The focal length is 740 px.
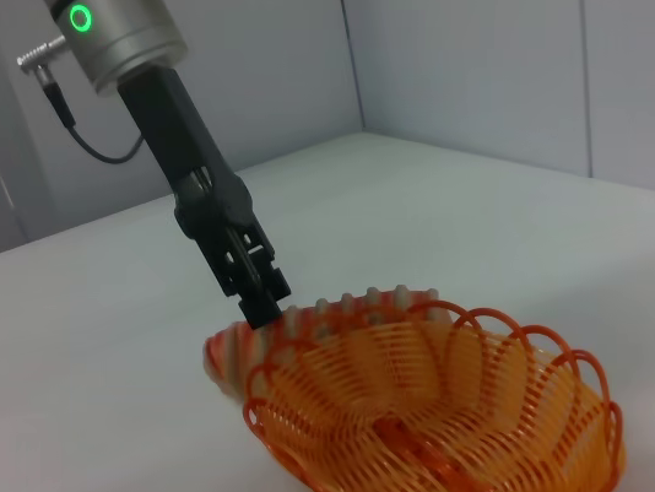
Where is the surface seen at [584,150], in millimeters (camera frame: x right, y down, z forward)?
(222, -82, 647)

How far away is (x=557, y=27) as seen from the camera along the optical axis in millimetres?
622

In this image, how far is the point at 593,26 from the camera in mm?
587

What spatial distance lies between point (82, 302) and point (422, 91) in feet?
1.42

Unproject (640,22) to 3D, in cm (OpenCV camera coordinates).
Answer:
(22.7, -16.2, 54.7)

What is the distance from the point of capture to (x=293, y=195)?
794mm

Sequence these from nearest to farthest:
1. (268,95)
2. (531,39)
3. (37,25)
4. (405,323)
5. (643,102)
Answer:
1. (405,323)
2. (643,102)
3. (531,39)
4. (37,25)
5. (268,95)

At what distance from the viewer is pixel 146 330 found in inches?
21.80

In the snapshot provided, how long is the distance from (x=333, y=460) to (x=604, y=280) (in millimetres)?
228

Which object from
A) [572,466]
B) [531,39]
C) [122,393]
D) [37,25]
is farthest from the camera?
[37,25]

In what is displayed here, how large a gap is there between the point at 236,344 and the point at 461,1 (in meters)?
0.45

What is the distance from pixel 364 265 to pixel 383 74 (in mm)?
389

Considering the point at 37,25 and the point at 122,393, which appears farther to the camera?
the point at 37,25

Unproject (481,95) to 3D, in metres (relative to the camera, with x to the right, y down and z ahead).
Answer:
(0.153, -0.150, 0.745)

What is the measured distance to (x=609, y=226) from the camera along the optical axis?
55.3 cm

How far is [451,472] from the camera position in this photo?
0.33 metres

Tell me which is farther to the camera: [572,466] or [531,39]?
[531,39]

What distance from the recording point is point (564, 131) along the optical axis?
659mm

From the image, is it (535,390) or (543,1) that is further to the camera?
(543,1)

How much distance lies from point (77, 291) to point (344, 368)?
1.160 ft

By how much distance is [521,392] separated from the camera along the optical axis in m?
0.34

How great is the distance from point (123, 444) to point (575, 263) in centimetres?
31.5

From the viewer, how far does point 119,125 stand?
87.7cm
